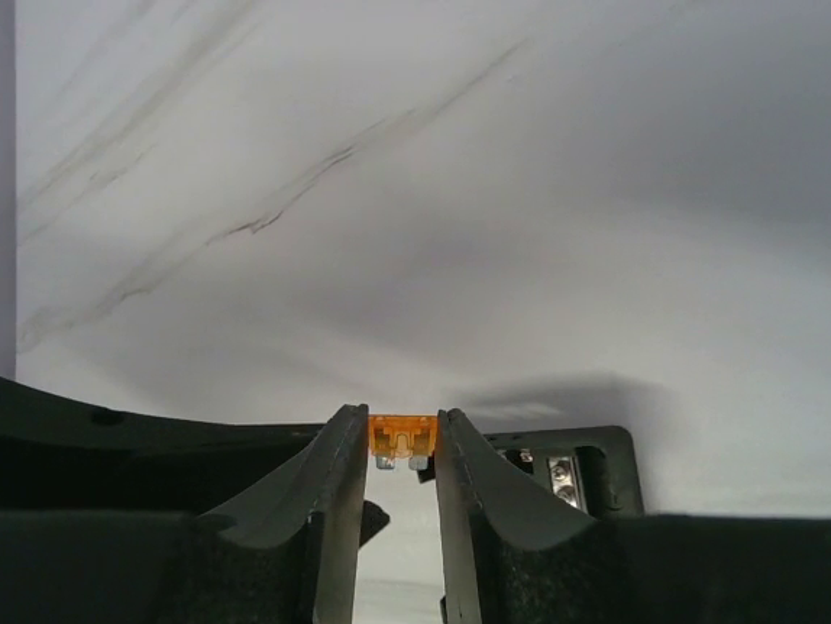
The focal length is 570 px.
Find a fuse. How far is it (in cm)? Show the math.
Pixel: (400, 437)
Opposite edges: (403, 416), (403, 462)
Span in the image = 462 - 416 = 46 px
True span: about 1.2 cm
Distance = focal length * true span / span in the image = 570 * 1.2 / 46 = 14.9 cm
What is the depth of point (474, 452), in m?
0.108
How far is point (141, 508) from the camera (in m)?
0.180
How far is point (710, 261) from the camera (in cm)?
20.8
